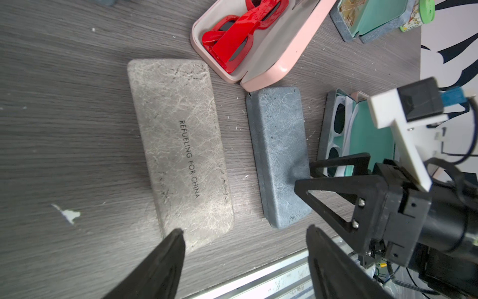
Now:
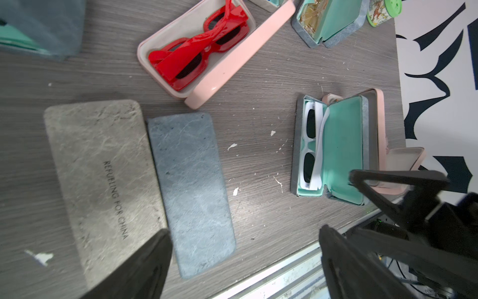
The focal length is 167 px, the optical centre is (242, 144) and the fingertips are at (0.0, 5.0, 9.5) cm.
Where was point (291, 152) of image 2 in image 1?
[317, 144]
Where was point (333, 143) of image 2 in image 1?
[358, 142]
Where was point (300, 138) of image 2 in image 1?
[329, 131]
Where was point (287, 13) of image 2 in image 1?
out of view
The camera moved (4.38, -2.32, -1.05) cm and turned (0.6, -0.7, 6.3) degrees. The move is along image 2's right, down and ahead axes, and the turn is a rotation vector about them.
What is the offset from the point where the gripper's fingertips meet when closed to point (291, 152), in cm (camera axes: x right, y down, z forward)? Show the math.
Same point in image 1: (317, 144)
Lens distortion: small
Without the rotation = (317, 144) rotated by (-0.6, 0.7, -6.3) degrees = (319, 137)
Parallax in x = 319 − 291 = 28 px
Pixels from centre = 319 − 242 = 77 px
Depth = (focal length × move right − pixels from centre × move ahead) ÷ parallax = (167 × 4.38 − 77 × (-1.05)) ÷ 28 = (731.46 − (-80.85)) ÷ 28 = 812.31 ÷ 28 = 29.0 cm
Right of the camera = (x − centre x) × depth ÷ focal length = (291 − 242) × 29.0 ÷ 167 = 8.5 cm
Down from the camera = (y − centre y) × depth ÷ focal length = (152 − 144) × 29.0 ÷ 167 = 1.4 cm
Offset = (right, down, depth) − fingertips = (8.5, 1.4, 29.0) − (0.0, 5.0, 9.5) = (8.5, -3.6, 19.5) cm
If I closed now, would that point be between the fingertips? no
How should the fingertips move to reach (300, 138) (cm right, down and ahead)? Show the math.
Same point in image 1: (329, 131)
Lens distortion: small
Without the rotation = (329, 131) rotated by (-0.6, 0.7, -6.3) degrees = (330, 123)
Parallax in x = 330 − 300 = 30 px
Pixels from centre = 330 − 242 = 88 px
Depth = (focal length × move right − pixels from centre × move ahead) ÷ parallax = (167 × 4.38 − 88 × (-1.05)) ÷ 30 = (731.46 − (-92.4)) ÷ 30 = 823.86 ÷ 30 = 27.5 cm
Right of the camera = (x − centre x) × depth ÷ focal length = (300 − 242) × 27.5 ÷ 167 = 9.6 cm
Down from the camera = (y − centre y) × depth ÷ focal length = (138 − 144) × 27.5 ÷ 167 = -1.0 cm
Offset = (right, down, depth) − fingertips = (9.6, -1.0, 27.5) − (0.0, 5.0, 9.5) = (9.6, -6.0, 18.0) cm
If I closed now, would that point be between the fingertips? no
